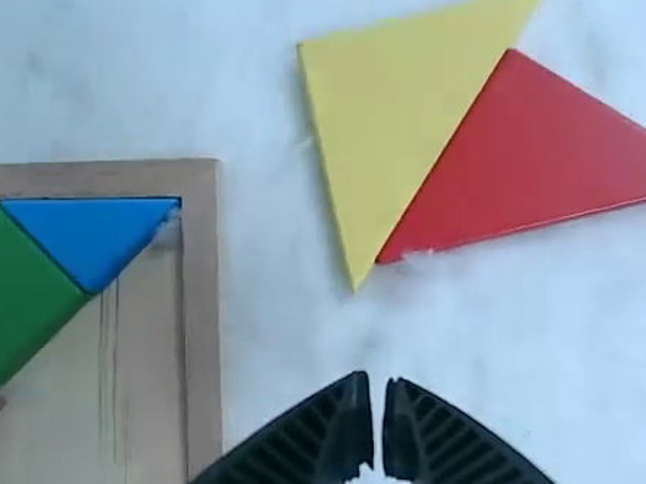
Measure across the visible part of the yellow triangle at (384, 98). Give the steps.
True size ≈ 4.9 cm
Endpoints: (300, 45), (448, 139)
Apparent size = sqrt((448 - 300)^2 + (139 - 45)^2) = 175 px
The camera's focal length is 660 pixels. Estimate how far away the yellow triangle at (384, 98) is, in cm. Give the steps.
Depth = focal length * true size / apparent size = 660 * 4.9 / 175 = 18.5 cm
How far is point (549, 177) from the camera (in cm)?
18.2
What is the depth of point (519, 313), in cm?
18.5
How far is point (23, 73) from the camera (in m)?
0.193
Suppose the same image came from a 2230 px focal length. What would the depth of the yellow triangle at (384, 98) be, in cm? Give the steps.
Depth = focal length * true size / apparent size = 2230 * 4.9 / 175 = 62.4 cm
